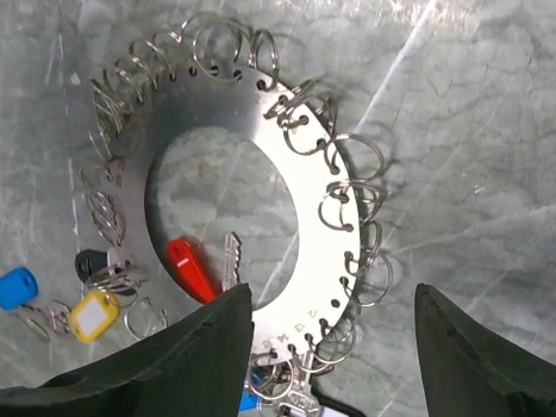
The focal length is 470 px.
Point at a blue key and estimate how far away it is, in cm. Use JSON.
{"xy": [14, 287], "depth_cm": 30.5}
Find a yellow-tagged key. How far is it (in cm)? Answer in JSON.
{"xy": [97, 311], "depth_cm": 27.5}
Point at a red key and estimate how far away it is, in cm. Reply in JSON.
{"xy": [189, 269], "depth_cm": 22.9}
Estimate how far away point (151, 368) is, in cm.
8.3
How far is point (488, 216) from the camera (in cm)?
16.4
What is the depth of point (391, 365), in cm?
20.1
